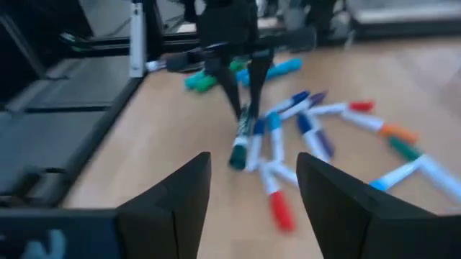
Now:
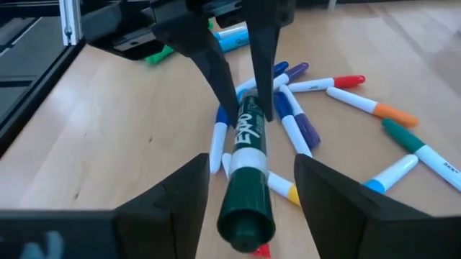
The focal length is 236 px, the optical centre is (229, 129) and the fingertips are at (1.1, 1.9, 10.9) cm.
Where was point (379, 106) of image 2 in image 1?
[385, 125]
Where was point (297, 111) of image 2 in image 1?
[315, 128]
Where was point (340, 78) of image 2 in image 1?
[353, 103]
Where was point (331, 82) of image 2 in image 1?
[345, 106]
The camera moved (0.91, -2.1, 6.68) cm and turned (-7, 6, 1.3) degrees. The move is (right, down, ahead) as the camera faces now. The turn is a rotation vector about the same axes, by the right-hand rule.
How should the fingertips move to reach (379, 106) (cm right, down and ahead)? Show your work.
Match in image 1: (385, 125)
Lens distortion: small
Corrected for the turn = (385, 125) rotated by (7, -6, -1.3) degrees = (353, 94)
Disparity in x = 353 − 379 = -26 px
Pixels from centre = 353 − 229 = 124 px
Depth = (focal length × move right − pixels from centre × move ahead) ÷ disparity = (236 × 0.91 − 124 × 6.68) ÷ (-26) = (214.76 − 828.32) ÷ (-26) = -613.56 ÷ (-26) = 23.6 cm
Right of the camera = (x − centre x) × depth ÷ focal length = (379 − 229) × 23.6 ÷ 236 = 15.0 cm
Down from the camera = (y − centre y) × depth ÷ focal length = (106 − 129) × 23.6 ÷ 236 = -2.3 cm
From the fingertips = (right, down, depth) − fingertips = (15.0, -2.3, 23.6) − (1.1, 1.9, 10.9) = (13.9, -4.2, 12.7) cm
Between the fingers? no
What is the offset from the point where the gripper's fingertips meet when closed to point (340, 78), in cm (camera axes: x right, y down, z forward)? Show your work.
Match in image 1: (353, 103)
Lens distortion: small
Corrected for the turn = (353, 103) rotated by (7, -6, -1.3) degrees = (324, 73)
Disparity in x = 324 − 340 = -16 px
Pixels from centre = 324 − 229 = 95 px
Depth = (focal length × move right − pixels from centre × move ahead) ÷ disparity = (236 × 0.91 − 95 × 6.68) ÷ (-16) = (214.76 − 634.6) ÷ (-16) = -419.84 ÷ (-16) = 26.2 cm
Right of the camera = (x − centre x) × depth ÷ focal length = (340 − 229) × 26.2 ÷ 236 = 12.3 cm
Down from the camera = (y − centre y) × depth ÷ focal length = (78 − 129) × 26.2 ÷ 236 = -5.7 cm
From the fingertips = (right, down, depth) − fingertips = (12.3, -5.7, 26.2) − (1.1, 1.9, 10.9) = (11.2, -7.6, 15.3) cm
Between the fingers? no
